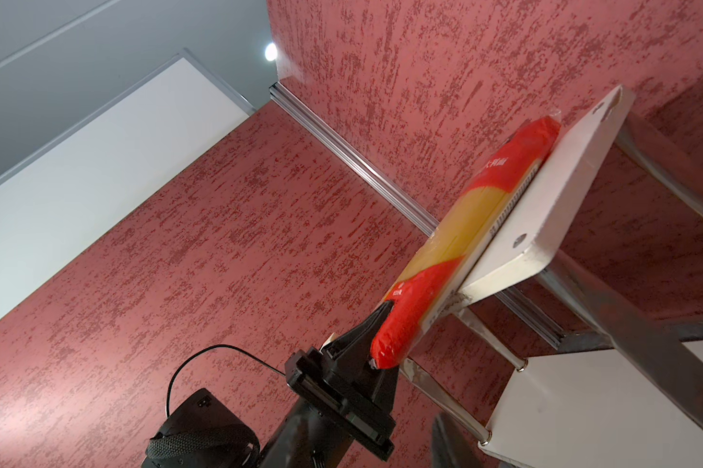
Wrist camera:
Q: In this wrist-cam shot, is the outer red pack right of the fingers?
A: Yep
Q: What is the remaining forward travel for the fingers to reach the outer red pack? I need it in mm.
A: Around 205 mm
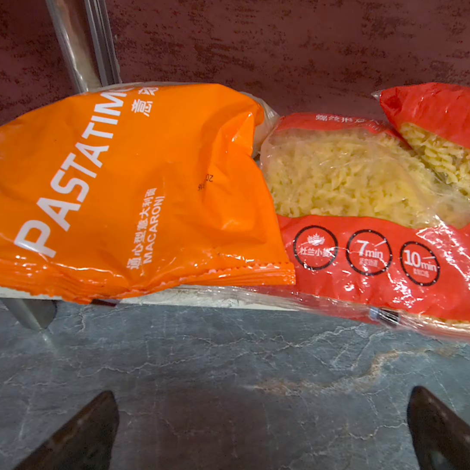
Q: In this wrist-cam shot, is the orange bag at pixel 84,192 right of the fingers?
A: Nope
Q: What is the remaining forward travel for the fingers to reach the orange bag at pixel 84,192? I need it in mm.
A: Around 82 mm
